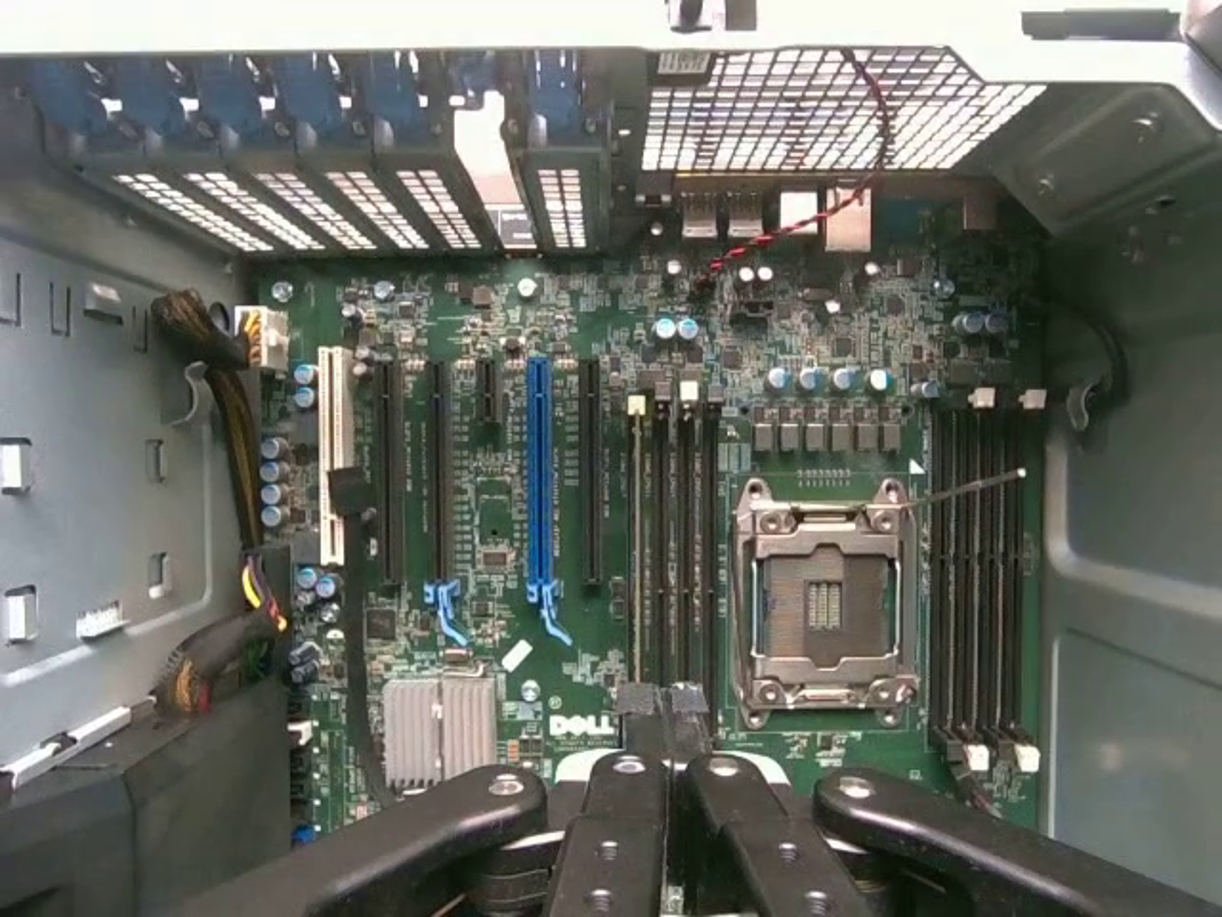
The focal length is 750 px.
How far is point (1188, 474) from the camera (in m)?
0.239
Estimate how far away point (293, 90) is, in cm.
18.7
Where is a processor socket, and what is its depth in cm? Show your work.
Location: (825, 572)
Endpoints: (823, 503), (823, 707)
Size in pixels = 707 - 503 = 204 px
Actual size ~ 8.4 cm
Distance = focal length * actual size / size in pixels = 750 * 8.4 / 204 = 30.9 cm
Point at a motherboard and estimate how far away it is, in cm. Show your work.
Location: (749, 482)
Endpoints: (264, 520), (1038, 512)
Size in pixels = sqrt((1038 - 264)**2 + (520 - 512)**2) = 774 px
Actual size ~ 31.7 cm
Distance = focal length * actual size / size in pixels = 750 * 31.7 / 774 = 30.7 cm
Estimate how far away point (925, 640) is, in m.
0.311
